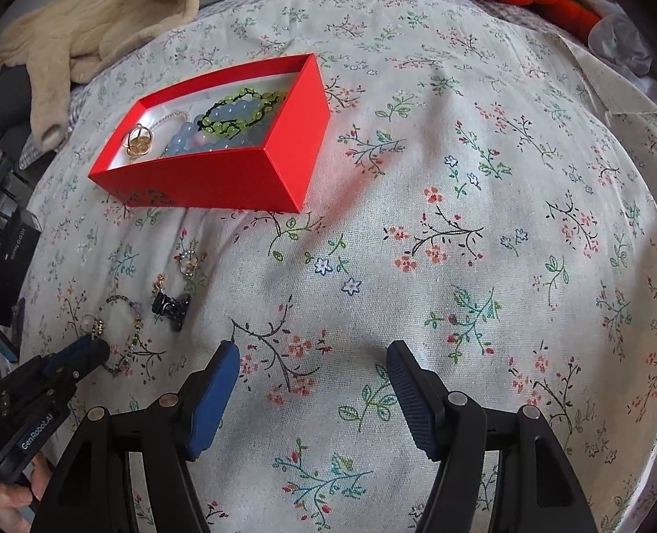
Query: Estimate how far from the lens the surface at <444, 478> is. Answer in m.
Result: 0.04 m
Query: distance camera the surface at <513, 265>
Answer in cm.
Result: 13 cm
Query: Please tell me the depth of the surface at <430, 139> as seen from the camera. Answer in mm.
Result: 163 mm
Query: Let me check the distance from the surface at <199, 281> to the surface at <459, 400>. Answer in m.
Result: 0.15 m
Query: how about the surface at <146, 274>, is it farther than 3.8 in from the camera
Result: yes
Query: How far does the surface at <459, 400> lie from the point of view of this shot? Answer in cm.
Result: 7 cm
